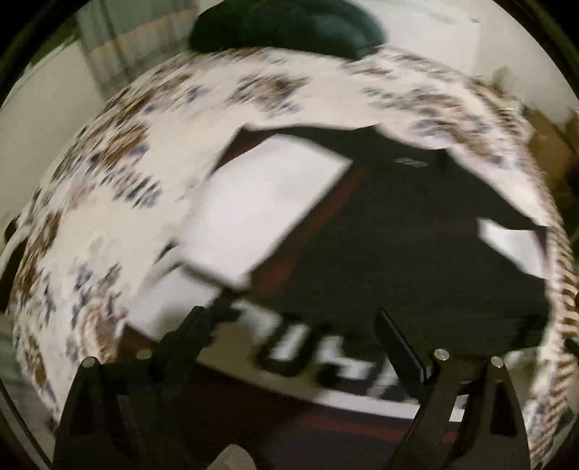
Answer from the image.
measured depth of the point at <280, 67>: 0.507 meters
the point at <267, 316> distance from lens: 0.202 meters
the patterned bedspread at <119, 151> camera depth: 0.376 meters
